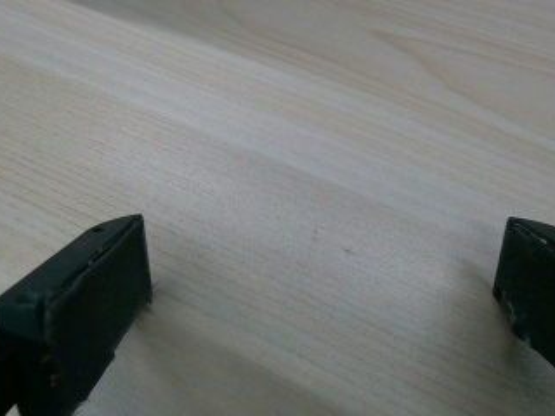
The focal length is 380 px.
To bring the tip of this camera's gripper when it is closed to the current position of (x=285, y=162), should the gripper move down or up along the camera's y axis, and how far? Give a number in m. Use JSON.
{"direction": "up", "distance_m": 0.021}

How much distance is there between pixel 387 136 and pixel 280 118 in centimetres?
3.6

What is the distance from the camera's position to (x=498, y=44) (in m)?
0.14

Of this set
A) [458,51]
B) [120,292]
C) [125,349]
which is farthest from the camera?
[458,51]

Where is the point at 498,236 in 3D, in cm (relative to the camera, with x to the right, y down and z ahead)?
(6.4, 0.8, 10.6)

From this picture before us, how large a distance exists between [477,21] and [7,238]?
0.18m

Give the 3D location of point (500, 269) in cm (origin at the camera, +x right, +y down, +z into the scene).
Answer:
(5.3, 1.5, 8.7)

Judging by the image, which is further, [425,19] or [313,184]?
[425,19]

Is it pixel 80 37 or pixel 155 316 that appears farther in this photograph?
pixel 80 37

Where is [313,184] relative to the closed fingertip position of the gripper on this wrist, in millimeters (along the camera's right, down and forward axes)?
(-1, -14, 3)

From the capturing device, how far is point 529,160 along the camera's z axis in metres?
0.12

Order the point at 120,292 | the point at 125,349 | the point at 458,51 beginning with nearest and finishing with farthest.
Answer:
1. the point at 120,292
2. the point at 125,349
3. the point at 458,51

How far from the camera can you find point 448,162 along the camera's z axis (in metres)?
0.12

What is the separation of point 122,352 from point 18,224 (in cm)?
5.1

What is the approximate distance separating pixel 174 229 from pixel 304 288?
0.134 feet

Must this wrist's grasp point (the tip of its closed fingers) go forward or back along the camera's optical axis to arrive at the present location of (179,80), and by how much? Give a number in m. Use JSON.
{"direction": "forward", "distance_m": 0.024}

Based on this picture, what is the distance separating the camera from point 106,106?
132 millimetres

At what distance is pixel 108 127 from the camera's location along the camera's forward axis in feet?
0.42

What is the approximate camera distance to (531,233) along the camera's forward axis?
0.246 ft

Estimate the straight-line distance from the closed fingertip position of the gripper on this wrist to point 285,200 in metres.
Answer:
0.01

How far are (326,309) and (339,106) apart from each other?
69 mm

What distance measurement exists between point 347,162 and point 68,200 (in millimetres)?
86

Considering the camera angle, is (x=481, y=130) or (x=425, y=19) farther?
(x=425, y=19)

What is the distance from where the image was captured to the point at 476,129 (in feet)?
0.40

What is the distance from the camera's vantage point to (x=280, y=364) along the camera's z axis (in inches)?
3.62

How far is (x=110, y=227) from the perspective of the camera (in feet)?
0.26

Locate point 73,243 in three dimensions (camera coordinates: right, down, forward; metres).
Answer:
(-0.038, 0.007, 0.072)
